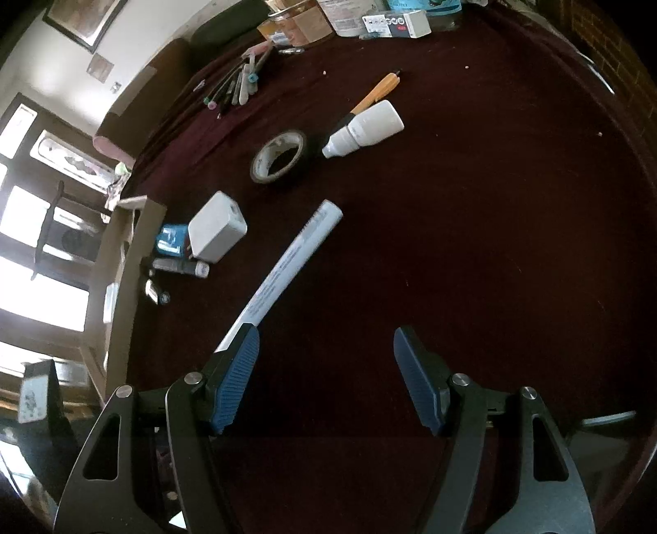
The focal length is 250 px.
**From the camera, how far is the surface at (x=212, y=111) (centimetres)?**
Along the camera's viewing axis, the surface at (x=212, y=111) is 33.8 centimetres out.

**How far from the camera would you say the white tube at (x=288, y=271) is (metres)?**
In camera coordinates, the white tube at (x=288, y=271) has a depth of 0.164 metres.

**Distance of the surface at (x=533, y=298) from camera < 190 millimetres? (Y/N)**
Y

